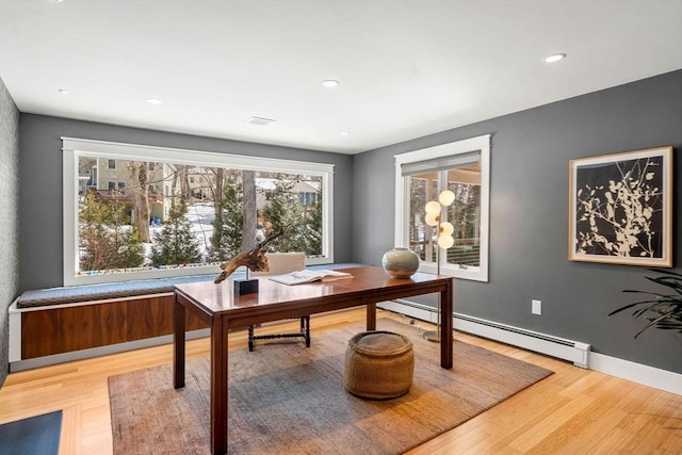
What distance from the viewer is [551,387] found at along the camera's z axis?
2.66 meters

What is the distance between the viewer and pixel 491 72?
262 cm

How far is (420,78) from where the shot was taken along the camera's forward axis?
2.73 metres

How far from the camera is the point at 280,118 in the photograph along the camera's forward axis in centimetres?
374

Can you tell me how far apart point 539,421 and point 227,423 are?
6.13 feet

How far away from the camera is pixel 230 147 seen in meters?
4.62

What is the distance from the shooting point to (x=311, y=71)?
2.60 metres

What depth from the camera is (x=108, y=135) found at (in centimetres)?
383

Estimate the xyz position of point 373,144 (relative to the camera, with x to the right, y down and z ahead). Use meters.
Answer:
(0.46, -1.17, 5.02)

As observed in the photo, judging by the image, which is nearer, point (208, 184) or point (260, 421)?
point (260, 421)

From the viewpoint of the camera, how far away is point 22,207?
134 inches

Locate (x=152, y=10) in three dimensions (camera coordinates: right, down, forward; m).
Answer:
(-0.96, -1.11, 1.83)

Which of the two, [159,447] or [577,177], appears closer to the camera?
[159,447]

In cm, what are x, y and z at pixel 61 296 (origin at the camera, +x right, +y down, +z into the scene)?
(-246, 61, 315)

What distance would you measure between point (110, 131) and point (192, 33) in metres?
2.42

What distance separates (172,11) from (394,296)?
7.05ft

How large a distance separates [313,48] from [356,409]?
232 centimetres

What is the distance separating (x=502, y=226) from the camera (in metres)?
3.68

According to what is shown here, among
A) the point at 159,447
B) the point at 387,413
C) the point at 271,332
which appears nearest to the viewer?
the point at 159,447

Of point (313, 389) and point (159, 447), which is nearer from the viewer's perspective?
point (159, 447)

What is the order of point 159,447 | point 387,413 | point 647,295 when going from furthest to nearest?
point 647,295, point 387,413, point 159,447

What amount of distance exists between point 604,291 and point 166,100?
4.05m

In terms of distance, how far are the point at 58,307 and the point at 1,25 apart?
2233 mm
